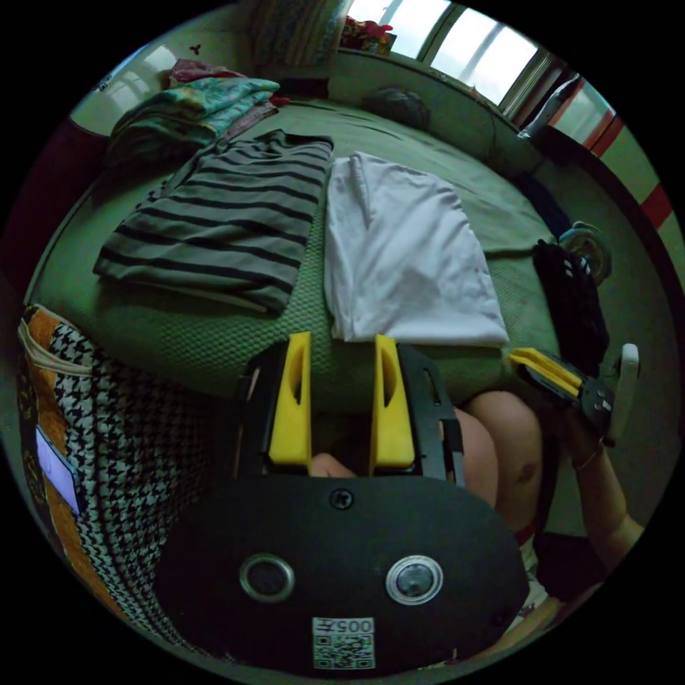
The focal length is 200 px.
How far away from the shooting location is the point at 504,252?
0.395m

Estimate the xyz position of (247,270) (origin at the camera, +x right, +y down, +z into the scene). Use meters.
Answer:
(-0.115, -0.092, 0.209)

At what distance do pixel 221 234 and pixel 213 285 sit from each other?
0.075m

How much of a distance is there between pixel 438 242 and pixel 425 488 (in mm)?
394

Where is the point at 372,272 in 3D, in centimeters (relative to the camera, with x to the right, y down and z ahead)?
(3.7, -10.6, 26.6)

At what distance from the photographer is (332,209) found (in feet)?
0.868

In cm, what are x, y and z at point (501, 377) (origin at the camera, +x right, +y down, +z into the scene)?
(29.1, 5.4, 30.3)

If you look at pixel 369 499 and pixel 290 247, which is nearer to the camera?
pixel 369 499

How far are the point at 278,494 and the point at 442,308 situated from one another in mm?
316

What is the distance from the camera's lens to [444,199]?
37.6cm

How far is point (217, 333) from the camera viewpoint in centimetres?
21.2

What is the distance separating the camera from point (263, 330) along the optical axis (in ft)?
0.740

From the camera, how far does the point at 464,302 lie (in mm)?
301

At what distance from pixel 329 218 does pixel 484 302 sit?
306mm

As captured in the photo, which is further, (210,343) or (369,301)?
(369,301)

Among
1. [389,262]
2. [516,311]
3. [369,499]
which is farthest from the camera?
[516,311]

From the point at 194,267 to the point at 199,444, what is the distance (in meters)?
0.487

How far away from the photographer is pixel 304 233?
25.3 centimetres

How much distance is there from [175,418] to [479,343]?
644 millimetres

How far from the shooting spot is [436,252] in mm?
313

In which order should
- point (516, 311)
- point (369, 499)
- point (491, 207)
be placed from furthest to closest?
point (491, 207) > point (516, 311) > point (369, 499)

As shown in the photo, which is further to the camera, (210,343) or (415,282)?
(415,282)

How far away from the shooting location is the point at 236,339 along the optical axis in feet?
0.714
